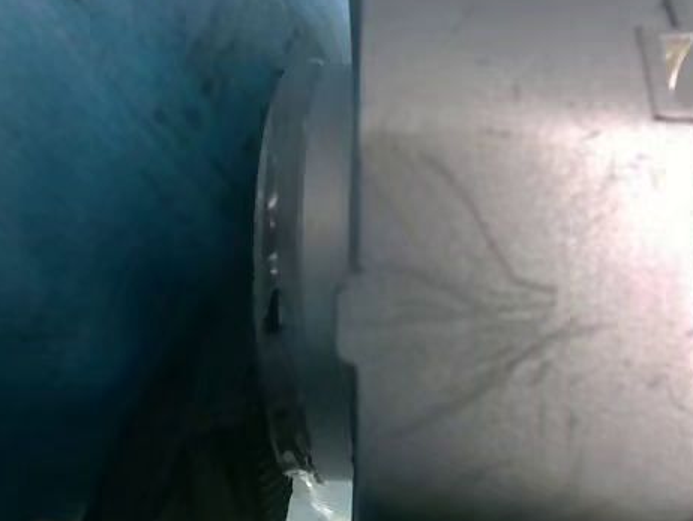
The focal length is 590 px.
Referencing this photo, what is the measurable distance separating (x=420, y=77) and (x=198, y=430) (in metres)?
0.044

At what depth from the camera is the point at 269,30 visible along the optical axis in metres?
0.100

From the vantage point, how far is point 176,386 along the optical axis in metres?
0.073

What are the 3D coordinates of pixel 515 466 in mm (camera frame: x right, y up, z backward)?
(15, -19, -53)

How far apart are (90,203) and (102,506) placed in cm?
3.5

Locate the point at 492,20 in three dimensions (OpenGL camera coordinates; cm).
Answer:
(1.4, 2.3, -5.4)

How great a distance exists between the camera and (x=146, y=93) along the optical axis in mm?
78

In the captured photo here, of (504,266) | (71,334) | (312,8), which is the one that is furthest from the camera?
(312,8)

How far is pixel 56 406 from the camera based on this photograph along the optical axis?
73 millimetres

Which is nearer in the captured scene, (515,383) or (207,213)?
(515,383)

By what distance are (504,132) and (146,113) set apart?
4.9 centimetres

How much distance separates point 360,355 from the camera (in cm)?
5.6

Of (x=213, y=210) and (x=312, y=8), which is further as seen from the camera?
(x=312, y=8)

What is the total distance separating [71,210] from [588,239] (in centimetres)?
5.9

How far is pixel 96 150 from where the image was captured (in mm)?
74

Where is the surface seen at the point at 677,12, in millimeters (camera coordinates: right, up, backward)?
(32, 24, -55)

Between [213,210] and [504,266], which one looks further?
[213,210]

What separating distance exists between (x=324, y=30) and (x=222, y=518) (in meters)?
0.090

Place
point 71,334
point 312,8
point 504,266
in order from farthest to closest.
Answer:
1. point 312,8
2. point 71,334
3. point 504,266

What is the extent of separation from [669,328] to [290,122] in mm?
50

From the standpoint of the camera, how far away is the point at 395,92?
5.4cm

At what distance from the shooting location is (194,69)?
0.277ft

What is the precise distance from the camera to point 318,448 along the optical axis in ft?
0.246
